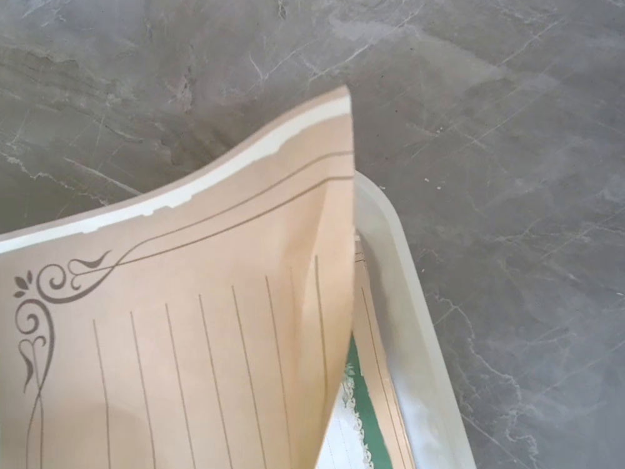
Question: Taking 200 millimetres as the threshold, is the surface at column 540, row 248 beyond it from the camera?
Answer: yes

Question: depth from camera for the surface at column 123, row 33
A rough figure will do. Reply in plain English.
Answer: Maybe 356 millimetres.

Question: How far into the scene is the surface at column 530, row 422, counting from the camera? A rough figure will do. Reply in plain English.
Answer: Somewhere near 237 millimetres.

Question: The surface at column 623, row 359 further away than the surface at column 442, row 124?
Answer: no

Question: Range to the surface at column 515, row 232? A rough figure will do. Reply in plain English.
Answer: Close to 273 millimetres.

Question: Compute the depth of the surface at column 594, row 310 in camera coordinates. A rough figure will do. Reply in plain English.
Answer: 254 millimetres from the camera.

